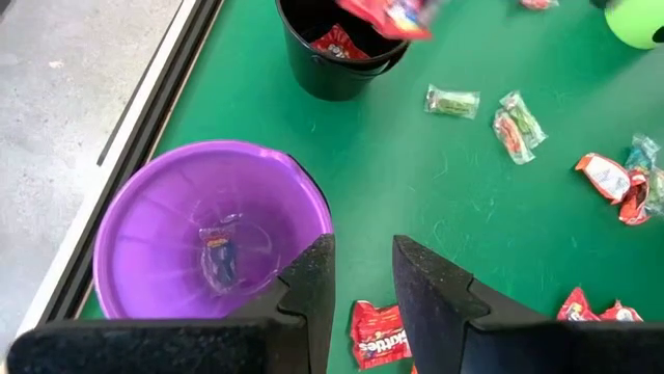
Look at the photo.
Query: A stop to keep the purple cup from being dragged toward the gripper should go on which side of the purple cup, left or right, in the camera's view?
(A) left
(B) right
Result: B
Query: Measured horizontally, which side edge of the photo is a longer distance from the purple cup: right or left?
(A) left
(B) right
Result: B
